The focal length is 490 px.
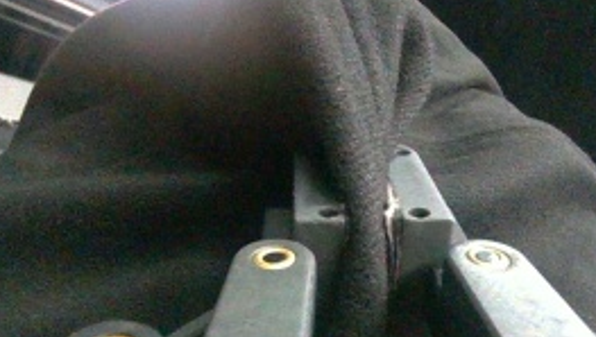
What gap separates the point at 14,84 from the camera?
1666 millimetres

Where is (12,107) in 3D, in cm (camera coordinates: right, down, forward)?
(-98.0, -21.0, 169.5)

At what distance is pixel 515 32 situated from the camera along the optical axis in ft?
5.82

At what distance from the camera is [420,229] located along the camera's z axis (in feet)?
0.27

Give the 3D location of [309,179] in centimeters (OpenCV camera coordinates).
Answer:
(0.2, 0.2, 9.3)

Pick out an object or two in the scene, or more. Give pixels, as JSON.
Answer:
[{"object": "fabric", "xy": [279, 121]}]

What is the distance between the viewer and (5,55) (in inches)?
70.23

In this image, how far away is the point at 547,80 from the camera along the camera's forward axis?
1.67m

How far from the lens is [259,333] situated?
61 mm

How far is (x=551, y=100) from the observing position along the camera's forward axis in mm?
1651

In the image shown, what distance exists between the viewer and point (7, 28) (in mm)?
1737
